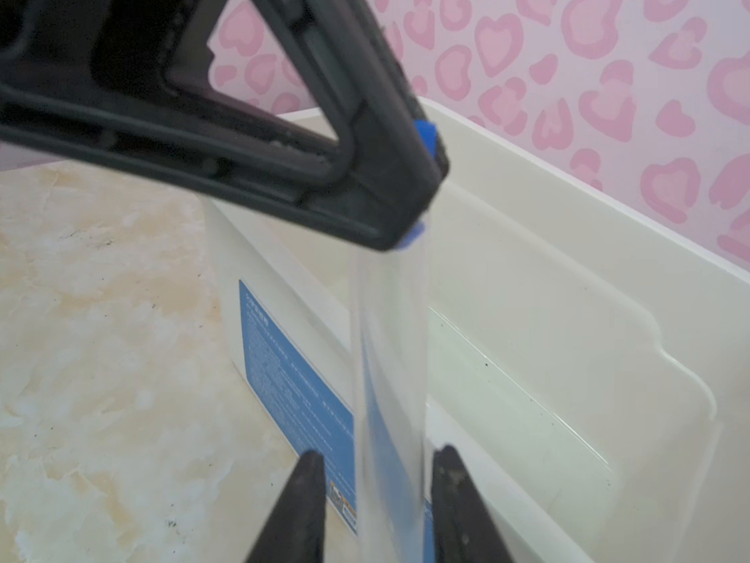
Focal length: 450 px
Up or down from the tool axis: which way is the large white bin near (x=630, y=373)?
down

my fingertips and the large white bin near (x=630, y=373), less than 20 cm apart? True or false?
false

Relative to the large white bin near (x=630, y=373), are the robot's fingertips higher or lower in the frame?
lower

